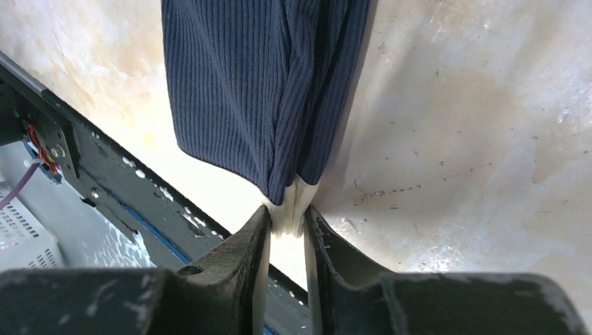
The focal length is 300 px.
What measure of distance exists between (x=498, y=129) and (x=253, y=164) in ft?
0.32

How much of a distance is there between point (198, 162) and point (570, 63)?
0.18 metres

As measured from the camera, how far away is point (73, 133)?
284mm

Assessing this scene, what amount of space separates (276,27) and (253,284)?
0.09m

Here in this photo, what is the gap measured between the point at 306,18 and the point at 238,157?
0.07 meters

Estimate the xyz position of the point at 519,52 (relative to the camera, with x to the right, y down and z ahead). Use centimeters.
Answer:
(6.0, -3.2, 8.0)

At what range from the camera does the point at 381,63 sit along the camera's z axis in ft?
0.34

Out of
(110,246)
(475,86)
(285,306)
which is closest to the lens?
(475,86)

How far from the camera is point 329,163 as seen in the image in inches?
5.26

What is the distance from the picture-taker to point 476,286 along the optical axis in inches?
1.28

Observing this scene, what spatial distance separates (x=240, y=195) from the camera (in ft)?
0.60

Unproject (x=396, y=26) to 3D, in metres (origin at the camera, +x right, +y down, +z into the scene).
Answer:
(0.031, -0.045, 0.094)

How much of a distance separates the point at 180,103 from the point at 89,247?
0.41 m

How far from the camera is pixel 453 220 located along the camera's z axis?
11.2cm

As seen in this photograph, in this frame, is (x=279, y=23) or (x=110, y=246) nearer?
(x=279, y=23)

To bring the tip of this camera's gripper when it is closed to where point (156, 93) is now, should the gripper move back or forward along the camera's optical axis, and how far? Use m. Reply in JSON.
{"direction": "forward", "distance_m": 0.035}

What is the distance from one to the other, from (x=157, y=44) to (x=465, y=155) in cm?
15.9

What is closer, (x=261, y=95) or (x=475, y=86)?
(x=475, y=86)

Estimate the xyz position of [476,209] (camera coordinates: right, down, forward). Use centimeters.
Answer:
(6.4, 1.4, 10.6)

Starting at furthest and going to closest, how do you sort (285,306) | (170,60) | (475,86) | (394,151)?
(285,306)
(170,60)
(394,151)
(475,86)

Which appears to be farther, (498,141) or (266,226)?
(266,226)

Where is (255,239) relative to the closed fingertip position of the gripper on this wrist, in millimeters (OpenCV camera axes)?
(-10, 2, -50)

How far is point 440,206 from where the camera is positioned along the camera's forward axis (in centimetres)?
11.3

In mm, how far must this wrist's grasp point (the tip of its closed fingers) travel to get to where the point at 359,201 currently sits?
36

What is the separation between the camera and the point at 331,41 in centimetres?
10.2

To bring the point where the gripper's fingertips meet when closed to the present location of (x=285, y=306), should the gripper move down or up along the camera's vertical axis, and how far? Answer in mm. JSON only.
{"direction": "down", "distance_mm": 74}

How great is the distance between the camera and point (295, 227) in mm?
157
